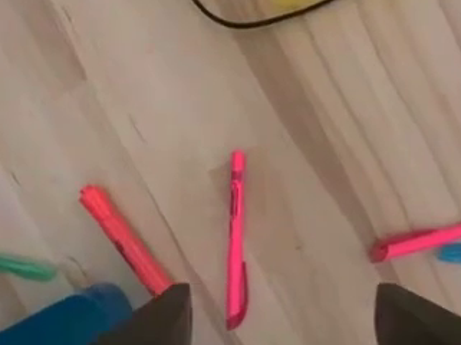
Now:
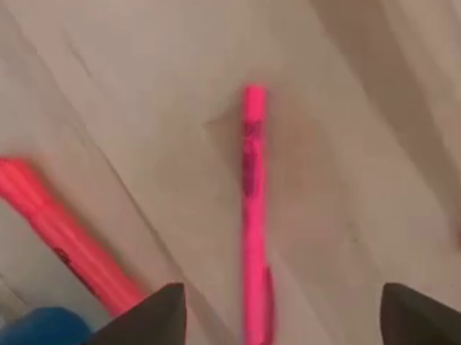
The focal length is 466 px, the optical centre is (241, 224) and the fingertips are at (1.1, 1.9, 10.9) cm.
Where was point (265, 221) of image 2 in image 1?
[243, 233]
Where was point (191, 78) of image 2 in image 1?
[202, 145]
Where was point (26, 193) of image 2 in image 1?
[102, 207]
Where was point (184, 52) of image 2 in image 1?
[198, 130]
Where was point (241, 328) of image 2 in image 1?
[225, 302]
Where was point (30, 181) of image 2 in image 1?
[104, 201]
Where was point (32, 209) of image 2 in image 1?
[104, 216]
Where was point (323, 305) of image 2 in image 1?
[279, 290]
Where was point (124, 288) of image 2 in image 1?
[154, 271]
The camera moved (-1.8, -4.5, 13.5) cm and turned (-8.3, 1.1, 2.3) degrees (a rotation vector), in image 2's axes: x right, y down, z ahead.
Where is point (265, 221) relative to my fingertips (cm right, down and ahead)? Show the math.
Match in image 1: (243, 233)
Lens distortion: small
Corrected for the turn = (243, 233) rotated by (8.3, -1.1, -2.3) degrees = (233, 165)
Parallax in y = 165 - 221 = -56 px
Pixels from centre = 165 - 224 = -59 px
Depth = (focal length × move down - pixels from centre × move ahead) / parallax = (466 × (-4.5) - (-59) × 13.5) / (-56) = (-2097 - (-796.5)) / (-56) = -1300.5 / (-56) = 23.2 cm
Right of the camera = (x - centre x) × depth / focal length = (265 - 241) × 23.2 / 466 = 1.2 cm
Down from the camera = (y - centre y) × depth / focal length = (221 - 224) × 23.2 / 466 = -0.1 cm
From the fingertips = (right, down, depth) - fingertips = (1.2, -0.1, 23.2) - (1.1, 1.9, 10.9) = (0.1, -2.0, 12.3) cm
Between the fingers? no
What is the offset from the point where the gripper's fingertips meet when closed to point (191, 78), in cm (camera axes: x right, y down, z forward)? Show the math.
Match in image 1: (202, 145)
Lens distortion: small
Corrected for the turn = (202, 145) rotated by (8.3, -1.1, -2.3) degrees = (187, 75)
Parallax in x = 187 - 191 = -4 px, too small to triangulate
Estimated depth ≈ 20.7 cm
Right of the camera = (x - centre x) × depth / focal length = (191 - 241) × 20.7 / 466 = -2.2 cm
Down from the camera = (y - centre y) × depth / focal length = (78 - 224) × 20.7 / 466 = -6.5 cm
From the fingertips = (right, down, depth) - fingertips = (-2.2, -6.5, 20.7) - (1.1, 1.9, 10.9) = (-3.3, -8.4, 9.8) cm
Between the fingers? no
